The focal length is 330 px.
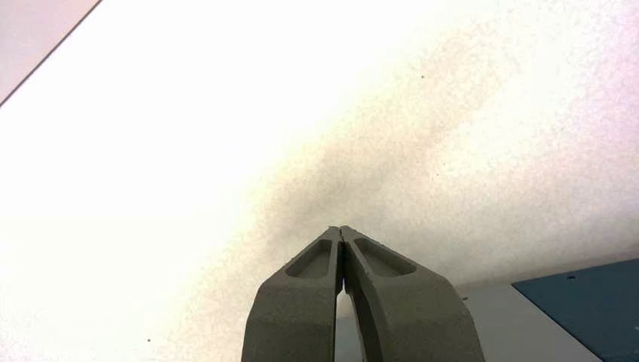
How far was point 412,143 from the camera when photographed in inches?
7.77

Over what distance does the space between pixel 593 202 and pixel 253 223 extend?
199mm

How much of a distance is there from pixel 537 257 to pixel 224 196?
0.637 ft

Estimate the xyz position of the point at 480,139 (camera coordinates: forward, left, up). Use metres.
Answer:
(0.190, -0.094, 0.025)

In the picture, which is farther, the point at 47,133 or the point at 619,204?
the point at 47,133

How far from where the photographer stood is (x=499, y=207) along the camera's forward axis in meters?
0.188

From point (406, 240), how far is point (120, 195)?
204mm

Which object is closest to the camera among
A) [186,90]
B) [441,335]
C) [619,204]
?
[441,335]

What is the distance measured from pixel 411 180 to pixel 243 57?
13.6cm

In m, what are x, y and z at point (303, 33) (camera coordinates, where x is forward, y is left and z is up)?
(0.211, 0.010, 0.096)

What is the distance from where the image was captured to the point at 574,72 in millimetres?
181

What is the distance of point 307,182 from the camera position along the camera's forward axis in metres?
0.210

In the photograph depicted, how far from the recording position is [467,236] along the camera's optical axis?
0.191 m

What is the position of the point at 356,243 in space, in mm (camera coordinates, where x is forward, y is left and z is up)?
(116, -13, -22)

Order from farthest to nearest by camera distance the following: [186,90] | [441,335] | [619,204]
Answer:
[186,90] > [619,204] > [441,335]

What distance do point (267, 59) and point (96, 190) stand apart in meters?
0.160

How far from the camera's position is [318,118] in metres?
0.209

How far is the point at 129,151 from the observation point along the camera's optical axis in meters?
0.236

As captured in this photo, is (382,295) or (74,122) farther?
(74,122)

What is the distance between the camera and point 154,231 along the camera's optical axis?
0.231m

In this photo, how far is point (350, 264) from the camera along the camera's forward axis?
4.62 inches

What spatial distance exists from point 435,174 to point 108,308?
248 millimetres
